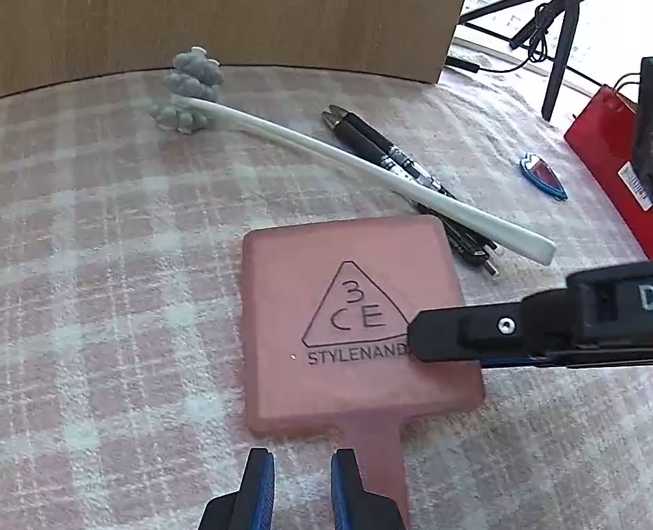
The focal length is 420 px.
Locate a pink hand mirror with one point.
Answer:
(347,325)

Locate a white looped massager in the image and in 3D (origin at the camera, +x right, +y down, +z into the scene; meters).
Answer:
(473, 217), at (0.080, -0.028, 0.222)

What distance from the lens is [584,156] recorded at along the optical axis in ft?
1.311

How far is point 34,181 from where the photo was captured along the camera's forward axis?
0.602 feet

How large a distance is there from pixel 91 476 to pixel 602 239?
0.395 meters

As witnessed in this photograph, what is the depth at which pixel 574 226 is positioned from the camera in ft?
1.008

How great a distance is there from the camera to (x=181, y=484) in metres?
0.124

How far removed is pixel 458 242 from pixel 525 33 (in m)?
0.460

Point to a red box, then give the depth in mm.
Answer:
(608, 160), 371 mm

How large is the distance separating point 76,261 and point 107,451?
0.281 feet

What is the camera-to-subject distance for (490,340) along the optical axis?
0.121 metres

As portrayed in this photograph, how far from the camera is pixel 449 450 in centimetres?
16.1

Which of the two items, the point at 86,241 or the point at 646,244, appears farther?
the point at 646,244

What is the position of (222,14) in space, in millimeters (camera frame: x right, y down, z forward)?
(-70, -185, 260)

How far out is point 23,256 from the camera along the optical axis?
0.515 ft

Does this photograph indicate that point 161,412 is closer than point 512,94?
Yes

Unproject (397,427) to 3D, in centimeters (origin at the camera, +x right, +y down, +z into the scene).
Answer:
(2.6, 5.7, 14.1)

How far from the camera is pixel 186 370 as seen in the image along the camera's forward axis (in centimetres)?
15.0

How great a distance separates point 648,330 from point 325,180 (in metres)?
0.186

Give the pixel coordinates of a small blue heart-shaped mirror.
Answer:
[543, 174]

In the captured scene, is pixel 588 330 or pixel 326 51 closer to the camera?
pixel 588 330
